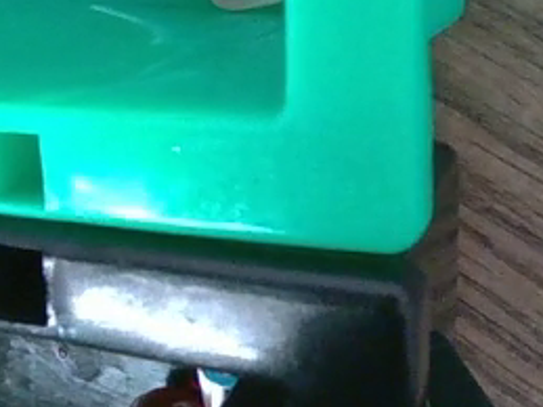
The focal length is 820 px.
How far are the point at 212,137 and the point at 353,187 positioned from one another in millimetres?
14

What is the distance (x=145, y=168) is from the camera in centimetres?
8.0

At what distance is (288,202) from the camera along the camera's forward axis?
7.7 centimetres

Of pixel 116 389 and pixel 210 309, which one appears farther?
pixel 116 389

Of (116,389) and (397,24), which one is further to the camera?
(116,389)

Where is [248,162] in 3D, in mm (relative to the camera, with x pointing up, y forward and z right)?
(4, 77, -2)

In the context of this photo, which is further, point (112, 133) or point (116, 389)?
point (116, 389)

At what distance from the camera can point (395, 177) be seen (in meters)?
0.07

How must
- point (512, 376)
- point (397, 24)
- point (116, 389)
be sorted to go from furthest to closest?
point (116, 389) → point (512, 376) → point (397, 24)

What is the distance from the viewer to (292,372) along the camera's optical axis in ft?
0.26

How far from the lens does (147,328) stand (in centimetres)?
8.5

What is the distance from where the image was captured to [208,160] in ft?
0.26

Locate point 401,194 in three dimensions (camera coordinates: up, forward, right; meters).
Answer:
(0.001, 0.074, 0.012)

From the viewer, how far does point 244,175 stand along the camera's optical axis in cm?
7.7

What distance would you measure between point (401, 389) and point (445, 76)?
0.07 m

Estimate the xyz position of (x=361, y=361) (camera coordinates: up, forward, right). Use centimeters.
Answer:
(-1.4, 7.7, 0.8)

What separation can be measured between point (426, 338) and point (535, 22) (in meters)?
0.07

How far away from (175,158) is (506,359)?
90 millimetres

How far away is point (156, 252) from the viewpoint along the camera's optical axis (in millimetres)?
82

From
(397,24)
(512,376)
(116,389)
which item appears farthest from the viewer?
(116,389)

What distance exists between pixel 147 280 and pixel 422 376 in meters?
0.03

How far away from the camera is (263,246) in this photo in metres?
0.08
